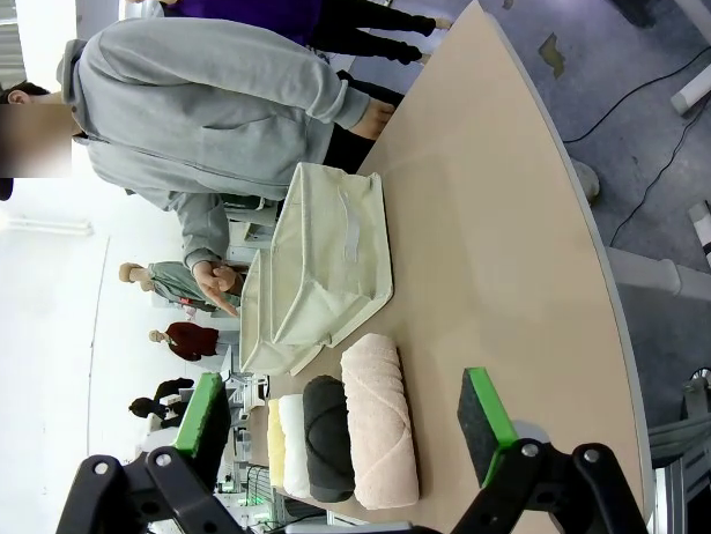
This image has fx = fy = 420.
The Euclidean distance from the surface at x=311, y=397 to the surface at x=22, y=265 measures 5.146 m.
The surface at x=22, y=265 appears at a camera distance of 3.944 m.
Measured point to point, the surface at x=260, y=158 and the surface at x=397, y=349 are 0.448 m apart.
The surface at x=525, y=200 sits 0.357 m from the camera.
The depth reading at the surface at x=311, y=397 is 0.672 m.
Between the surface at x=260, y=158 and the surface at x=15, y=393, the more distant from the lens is the surface at x=15, y=393.
